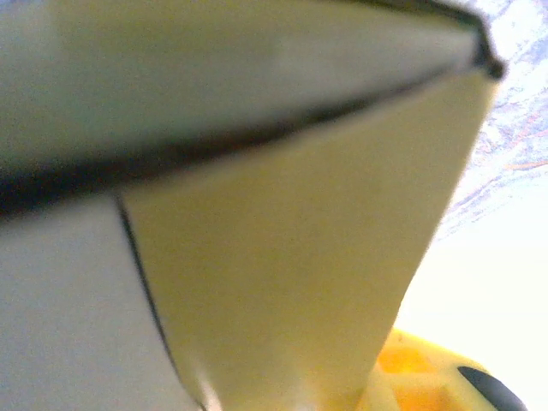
**Question:** Report the depth difference of the surface at (x=532, y=366) with respect to the surface at (x=505, y=271). In cm, please.
**Answer:** 5.2 centimetres

**Question:** Guess how far the surface at (x=506, y=359) is from the lens. In cm, please.
**Answer:** 25.5 centimetres

**Question:** closer to camera: the surface at (x=472, y=291) or the surface at (x=508, y=61)?
**Answer:** the surface at (x=508, y=61)

**Question:** Please tell me the depth of the surface at (x=519, y=298) as seen from the camera. In cm, please.
**Answer:** 21.2 centimetres

